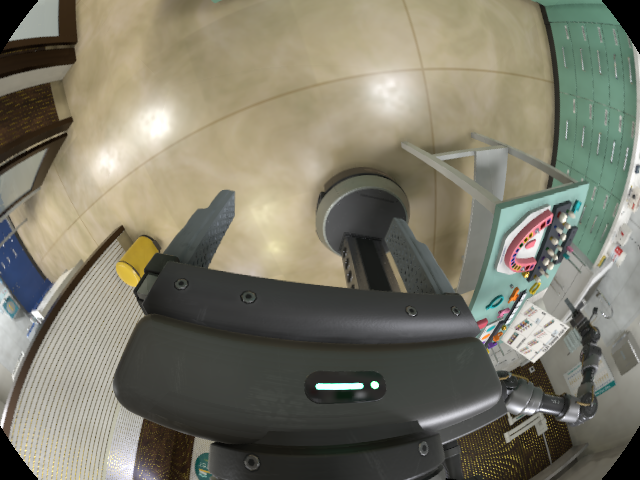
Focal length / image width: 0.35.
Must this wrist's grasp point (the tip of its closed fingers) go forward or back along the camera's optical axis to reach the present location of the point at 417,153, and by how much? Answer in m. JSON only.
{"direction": "forward", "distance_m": 0.823}

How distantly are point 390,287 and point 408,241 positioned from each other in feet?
2.82

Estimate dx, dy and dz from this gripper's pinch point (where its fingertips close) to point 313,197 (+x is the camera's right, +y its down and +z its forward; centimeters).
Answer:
(-3.6, -24.4, 119.9)

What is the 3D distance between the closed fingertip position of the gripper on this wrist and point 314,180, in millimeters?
1183

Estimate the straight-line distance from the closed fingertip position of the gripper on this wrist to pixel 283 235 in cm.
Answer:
137.5

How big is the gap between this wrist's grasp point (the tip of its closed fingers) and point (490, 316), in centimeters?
106.0

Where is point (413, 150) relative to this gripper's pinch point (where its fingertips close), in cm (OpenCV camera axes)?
(48.3, -44.2, 86.0)

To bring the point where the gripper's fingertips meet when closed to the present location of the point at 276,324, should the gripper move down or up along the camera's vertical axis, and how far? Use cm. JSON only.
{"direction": "down", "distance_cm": 3.8}

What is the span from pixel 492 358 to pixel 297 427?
3.08 metres

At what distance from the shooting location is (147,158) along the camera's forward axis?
109.9cm

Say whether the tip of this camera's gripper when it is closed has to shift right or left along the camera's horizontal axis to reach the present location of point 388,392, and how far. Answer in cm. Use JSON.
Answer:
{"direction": "right", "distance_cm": 1.9}

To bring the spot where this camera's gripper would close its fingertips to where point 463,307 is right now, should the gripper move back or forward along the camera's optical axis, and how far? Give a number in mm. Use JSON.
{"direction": "back", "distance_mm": 81}

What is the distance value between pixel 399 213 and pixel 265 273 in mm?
1102

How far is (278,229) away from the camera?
1.48 metres

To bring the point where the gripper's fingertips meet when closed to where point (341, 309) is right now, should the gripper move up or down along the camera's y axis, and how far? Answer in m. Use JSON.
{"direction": "down", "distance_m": 0.037}

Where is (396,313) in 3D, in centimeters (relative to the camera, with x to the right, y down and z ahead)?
(2.4, 2.3, 6.4)

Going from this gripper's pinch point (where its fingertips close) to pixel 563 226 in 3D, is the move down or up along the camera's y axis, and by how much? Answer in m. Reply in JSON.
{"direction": "up", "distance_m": 0.033}

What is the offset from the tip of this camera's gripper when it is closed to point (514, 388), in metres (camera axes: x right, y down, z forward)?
(0.571, 0.450, 0.214)

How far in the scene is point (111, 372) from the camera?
0.88 meters

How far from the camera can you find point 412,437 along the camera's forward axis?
29 mm
